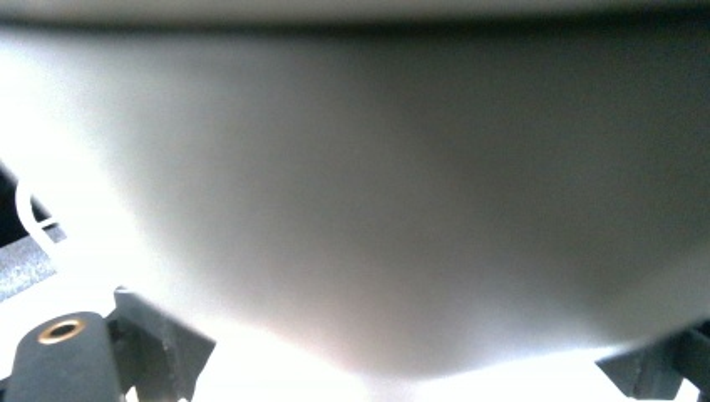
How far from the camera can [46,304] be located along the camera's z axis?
1.267 ft
